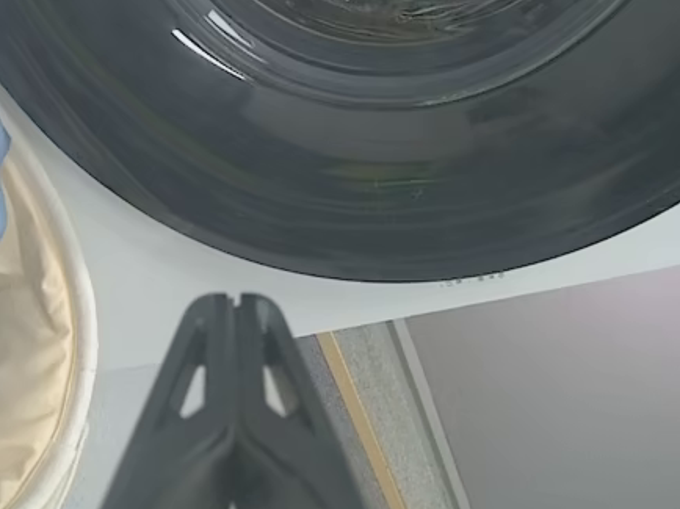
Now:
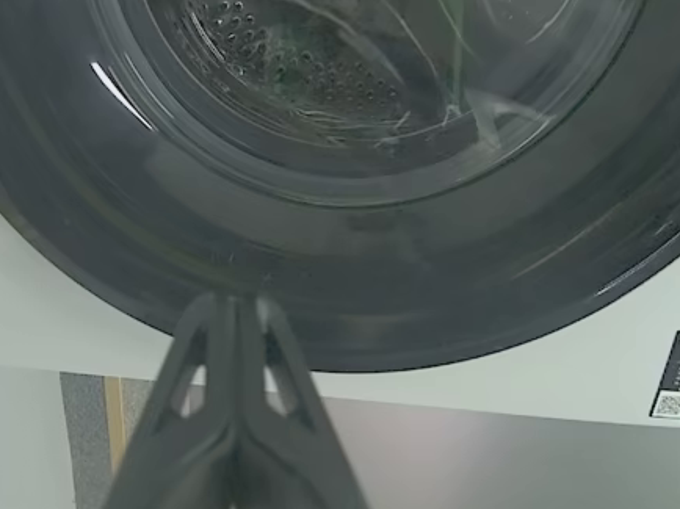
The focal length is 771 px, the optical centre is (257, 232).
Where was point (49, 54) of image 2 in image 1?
[145, 52]
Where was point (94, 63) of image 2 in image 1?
[183, 37]
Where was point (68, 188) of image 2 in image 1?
[206, 172]
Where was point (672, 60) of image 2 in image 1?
out of view
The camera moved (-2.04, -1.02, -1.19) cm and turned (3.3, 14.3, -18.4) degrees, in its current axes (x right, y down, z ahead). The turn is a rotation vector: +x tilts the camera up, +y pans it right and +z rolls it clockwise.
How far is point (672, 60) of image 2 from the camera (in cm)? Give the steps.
Match in image 1: out of view, so can't triangulate
Depth ≈ 38.4 cm
